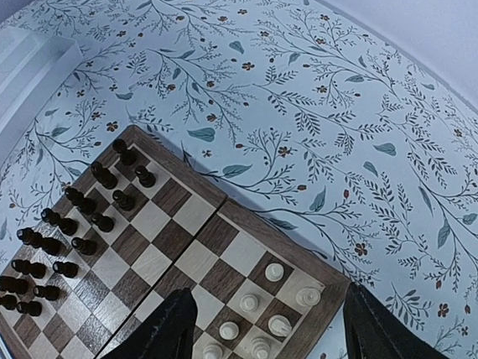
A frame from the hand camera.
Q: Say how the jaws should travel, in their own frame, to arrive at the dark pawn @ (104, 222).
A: 15.0 cm left, 6.9 cm down, 12.3 cm forward
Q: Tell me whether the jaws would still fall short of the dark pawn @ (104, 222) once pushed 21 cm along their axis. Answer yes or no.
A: no
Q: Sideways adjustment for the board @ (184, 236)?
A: 7.4 cm left
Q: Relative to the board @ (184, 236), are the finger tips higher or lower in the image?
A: lower
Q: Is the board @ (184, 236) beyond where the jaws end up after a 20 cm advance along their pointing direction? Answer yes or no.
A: no
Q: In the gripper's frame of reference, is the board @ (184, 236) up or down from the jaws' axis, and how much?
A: 8.3 cm down
